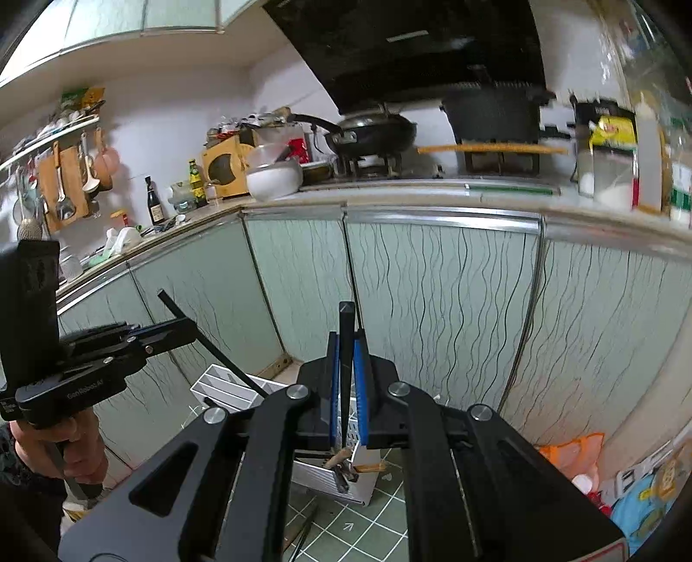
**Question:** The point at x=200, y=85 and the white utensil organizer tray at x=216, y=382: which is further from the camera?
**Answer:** The point at x=200, y=85.

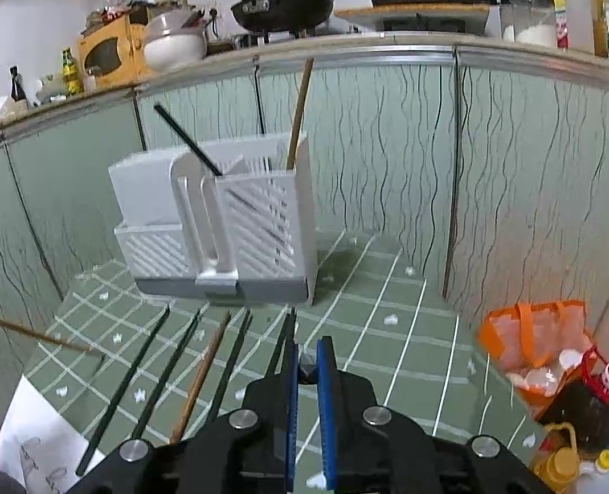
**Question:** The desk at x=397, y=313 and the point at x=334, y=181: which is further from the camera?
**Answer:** The point at x=334, y=181.

